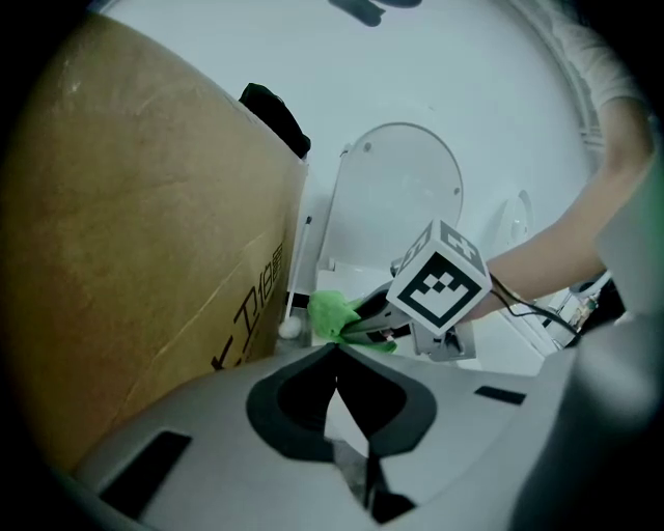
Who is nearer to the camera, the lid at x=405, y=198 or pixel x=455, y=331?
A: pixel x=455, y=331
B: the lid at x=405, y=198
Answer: A
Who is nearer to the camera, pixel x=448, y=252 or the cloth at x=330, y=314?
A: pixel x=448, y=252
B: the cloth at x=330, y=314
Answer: A
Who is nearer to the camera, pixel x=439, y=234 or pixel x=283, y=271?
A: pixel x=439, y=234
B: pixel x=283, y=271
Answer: A
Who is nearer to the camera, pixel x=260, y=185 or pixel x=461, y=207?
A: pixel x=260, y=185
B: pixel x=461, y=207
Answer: A
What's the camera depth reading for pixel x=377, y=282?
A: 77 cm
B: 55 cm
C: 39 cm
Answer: C
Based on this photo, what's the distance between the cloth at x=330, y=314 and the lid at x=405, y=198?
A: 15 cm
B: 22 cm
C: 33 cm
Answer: C
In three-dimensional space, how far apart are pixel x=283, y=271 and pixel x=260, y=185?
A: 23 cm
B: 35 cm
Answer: B
